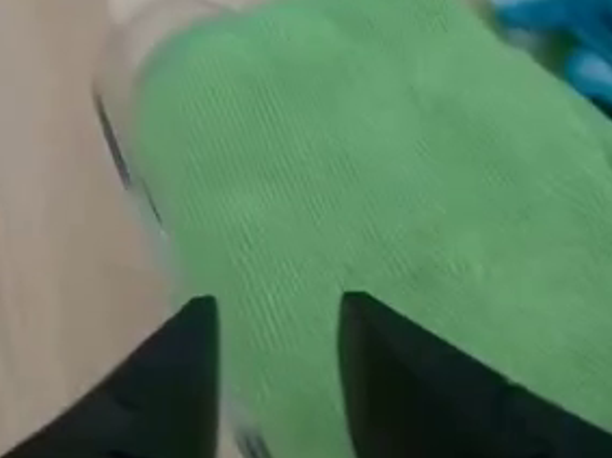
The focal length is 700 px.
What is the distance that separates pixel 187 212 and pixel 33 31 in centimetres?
22.6

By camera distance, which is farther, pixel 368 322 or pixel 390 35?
pixel 390 35

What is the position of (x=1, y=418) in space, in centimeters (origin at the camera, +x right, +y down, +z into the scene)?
(-11.6, 7.2, 25.5)

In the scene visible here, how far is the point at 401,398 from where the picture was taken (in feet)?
0.270

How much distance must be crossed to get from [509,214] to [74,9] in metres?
0.267

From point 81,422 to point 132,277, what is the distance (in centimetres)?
21.9

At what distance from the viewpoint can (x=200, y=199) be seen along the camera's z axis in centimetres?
17.4

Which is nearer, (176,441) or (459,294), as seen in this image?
(176,441)

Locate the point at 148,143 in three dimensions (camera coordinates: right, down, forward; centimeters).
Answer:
(-4.2, -2.2, 18.0)

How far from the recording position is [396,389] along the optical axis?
8.3 cm

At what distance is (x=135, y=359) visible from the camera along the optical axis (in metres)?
0.079

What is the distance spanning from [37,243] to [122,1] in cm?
13.9

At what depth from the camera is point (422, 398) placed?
7.6 centimetres

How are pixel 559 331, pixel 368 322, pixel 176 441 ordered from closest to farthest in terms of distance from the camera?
pixel 176 441, pixel 368 322, pixel 559 331

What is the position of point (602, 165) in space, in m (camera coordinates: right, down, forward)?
(0.070, -0.016, 0.178)

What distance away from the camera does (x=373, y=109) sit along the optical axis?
182 millimetres

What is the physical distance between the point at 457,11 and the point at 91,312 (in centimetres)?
17.3

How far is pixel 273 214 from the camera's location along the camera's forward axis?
0.566 ft

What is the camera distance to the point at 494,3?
0.233m

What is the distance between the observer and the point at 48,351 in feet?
0.871

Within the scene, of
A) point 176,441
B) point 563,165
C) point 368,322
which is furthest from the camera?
point 563,165

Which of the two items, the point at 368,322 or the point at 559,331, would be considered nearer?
the point at 368,322
